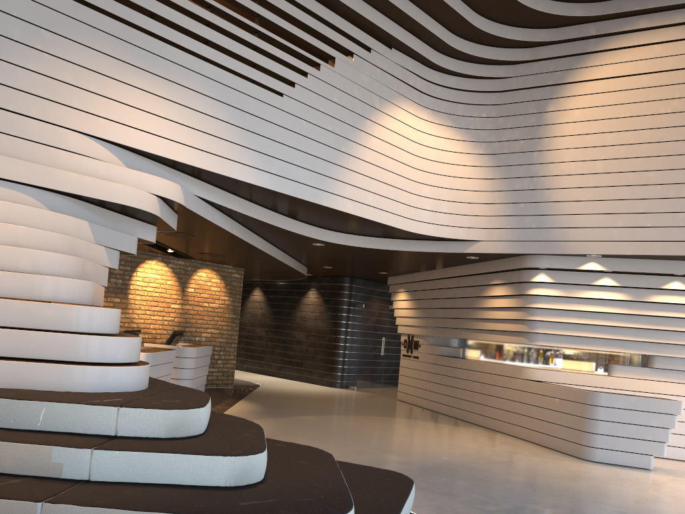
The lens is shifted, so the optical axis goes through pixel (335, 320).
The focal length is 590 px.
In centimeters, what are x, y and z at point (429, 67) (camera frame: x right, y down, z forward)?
(133, -359, 834)

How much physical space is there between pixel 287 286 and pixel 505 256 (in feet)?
25.6

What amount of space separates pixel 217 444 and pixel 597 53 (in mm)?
7478

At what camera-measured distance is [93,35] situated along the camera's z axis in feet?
16.3

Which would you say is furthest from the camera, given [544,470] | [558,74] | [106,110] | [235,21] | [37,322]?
[558,74]

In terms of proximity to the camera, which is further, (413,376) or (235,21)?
(413,376)

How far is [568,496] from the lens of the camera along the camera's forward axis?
5729mm

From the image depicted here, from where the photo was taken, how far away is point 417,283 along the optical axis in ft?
39.4

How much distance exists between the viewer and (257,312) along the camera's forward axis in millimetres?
16324

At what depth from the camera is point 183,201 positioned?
588 centimetres

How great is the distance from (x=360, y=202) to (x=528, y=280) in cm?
281

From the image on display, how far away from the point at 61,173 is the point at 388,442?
501 centimetres

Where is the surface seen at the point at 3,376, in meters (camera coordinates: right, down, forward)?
(-1.95, 0.33, 3.47)

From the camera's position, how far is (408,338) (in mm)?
12563

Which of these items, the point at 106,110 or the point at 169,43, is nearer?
the point at 106,110

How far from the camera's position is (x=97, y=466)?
9.70 ft

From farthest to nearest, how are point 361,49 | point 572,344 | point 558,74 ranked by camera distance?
point 572,344 > point 558,74 > point 361,49

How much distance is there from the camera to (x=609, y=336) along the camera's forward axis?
8.41 m

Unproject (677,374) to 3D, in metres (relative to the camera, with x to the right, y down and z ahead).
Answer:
(4.84, 0.76, 8.36)

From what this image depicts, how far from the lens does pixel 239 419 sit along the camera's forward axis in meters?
4.18

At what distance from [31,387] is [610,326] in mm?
7548

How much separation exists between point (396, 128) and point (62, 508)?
667 cm

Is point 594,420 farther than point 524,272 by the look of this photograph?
No
